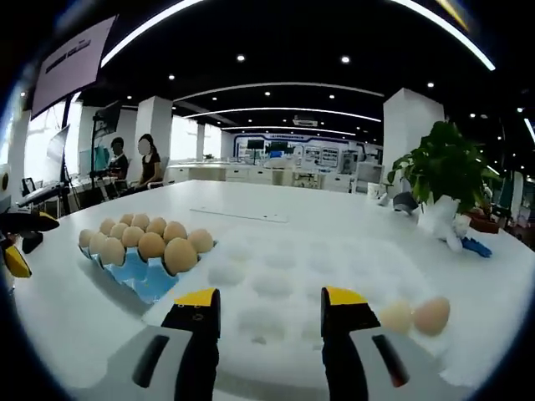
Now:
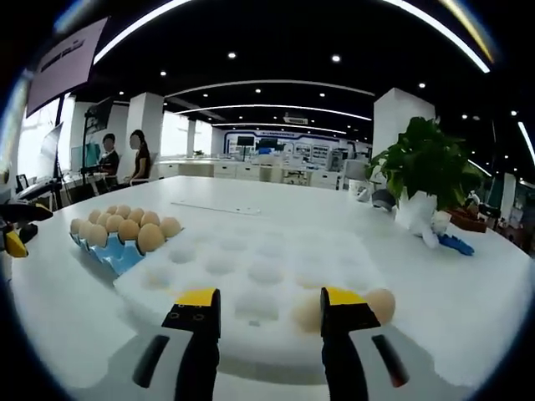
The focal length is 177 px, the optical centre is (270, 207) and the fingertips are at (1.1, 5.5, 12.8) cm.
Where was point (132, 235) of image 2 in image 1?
[156, 251]
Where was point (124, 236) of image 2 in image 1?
[146, 253]
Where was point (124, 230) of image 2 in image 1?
[145, 245]
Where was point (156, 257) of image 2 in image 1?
[191, 280]
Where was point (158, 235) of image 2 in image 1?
[189, 251]
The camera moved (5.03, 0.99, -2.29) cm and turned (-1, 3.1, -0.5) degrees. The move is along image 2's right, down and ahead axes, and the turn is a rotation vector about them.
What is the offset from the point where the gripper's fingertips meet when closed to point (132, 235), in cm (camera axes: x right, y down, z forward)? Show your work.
Match in image 1: (156, 251)
Lens distortion: significant, but it mostly cancels in the depth
Corrected for the turn = (156, 251) rotated by (1, -3.1, 0.5) degrees = (142, 248)
Shift in y = 248 − 235 = 13 px
Pixels from centre = 248 − 207 = 41 px
Depth = (focal length × move down − pixels from centre × move ahead) ÷ shift = (177 × 0.99 − 41 × (-2.29)) ÷ 13 = (175.23 − (-93.89)) ÷ 13 = 269.12 ÷ 13 = 20.7 cm
Right of the camera ≈ -21.1 cm
Down from the camera ≈ 4.3 cm
Offset = (right, down, depth) − fingertips = (-21.1, 4.3, 20.7) − (1.1, 5.5, 12.8) = (-22.2, -1.2, 7.9) cm
Is that point where the fingertips would close? no
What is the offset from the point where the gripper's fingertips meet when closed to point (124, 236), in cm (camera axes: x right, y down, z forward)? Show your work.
Match in image 1: (146, 253)
Lens distortion: significant, but it mostly cancels in the depth
Corrected for the turn = (146, 253) rotated by (1, -3.1, 0.5) degrees = (131, 250)
Shift in y = 250 − 236 = 14 px
Pixels from centre = 250 − 207 = 43 px
Depth = (focal length × move down − pixels from centre × move ahead) ÷ shift = (177 × 0.99 − 43 × (-2.29)) ÷ 14 = (175.23 − (-98.47)) ÷ 14 = 273.7 ÷ 14 = 19.6 cm
Right of the camera ≈ -22.1 cm
Down from the camera ≈ 4.5 cm
Offset = (right, down, depth) − fingertips = (-22.1, 4.5, 19.6) − (1.1, 5.5, 12.8) = (-23.2, -1.0, 6.8) cm
Is that point where the fingertips would close? no
